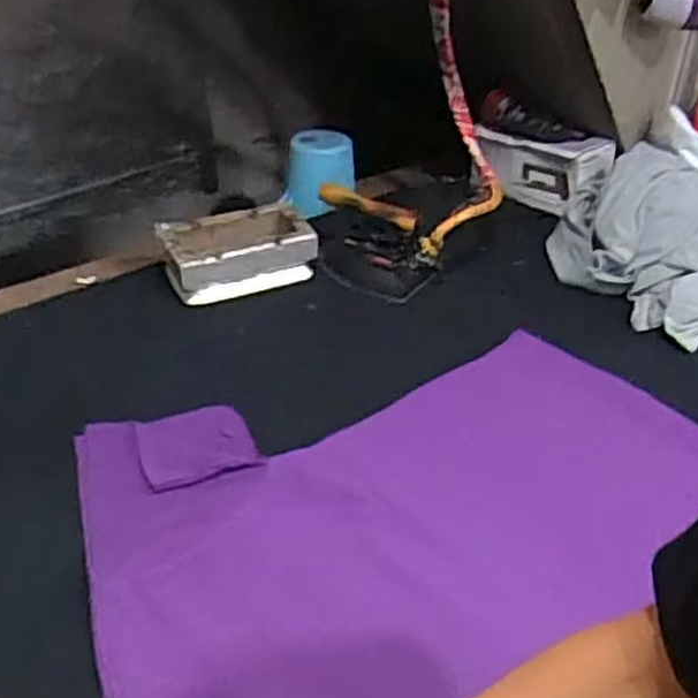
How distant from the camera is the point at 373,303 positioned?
4.136 ft

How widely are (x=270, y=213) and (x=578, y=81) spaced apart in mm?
609

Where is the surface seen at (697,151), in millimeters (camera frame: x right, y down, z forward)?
(565, -320, 1339)

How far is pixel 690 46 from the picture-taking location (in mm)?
1290

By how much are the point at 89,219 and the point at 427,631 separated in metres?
1.180

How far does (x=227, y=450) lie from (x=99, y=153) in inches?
34.64

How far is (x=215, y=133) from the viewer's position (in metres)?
1.741

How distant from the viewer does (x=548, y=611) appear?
2.586ft

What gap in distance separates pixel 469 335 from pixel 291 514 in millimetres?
498

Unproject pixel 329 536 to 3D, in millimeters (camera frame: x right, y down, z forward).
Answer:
(-20, 195, 869)

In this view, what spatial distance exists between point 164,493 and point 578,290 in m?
0.692

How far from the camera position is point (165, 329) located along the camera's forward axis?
1223mm

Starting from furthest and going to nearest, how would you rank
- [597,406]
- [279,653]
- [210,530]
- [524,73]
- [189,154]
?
1. [189,154]
2. [524,73]
3. [597,406]
4. [210,530]
5. [279,653]

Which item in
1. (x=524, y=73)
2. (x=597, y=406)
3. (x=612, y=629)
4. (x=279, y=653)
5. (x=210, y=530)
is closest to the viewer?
(x=612, y=629)

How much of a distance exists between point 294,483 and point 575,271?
606mm

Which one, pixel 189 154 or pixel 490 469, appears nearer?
pixel 490 469

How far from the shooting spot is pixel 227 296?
126.4cm

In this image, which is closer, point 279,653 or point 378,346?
point 279,653

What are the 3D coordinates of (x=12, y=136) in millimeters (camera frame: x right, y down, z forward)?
(-587, -370, 1510)

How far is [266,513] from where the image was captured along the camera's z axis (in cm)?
88.8

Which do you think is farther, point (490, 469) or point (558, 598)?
point (490, 469)

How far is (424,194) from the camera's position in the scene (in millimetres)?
1548

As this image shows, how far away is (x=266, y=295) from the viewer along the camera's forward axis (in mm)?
1279
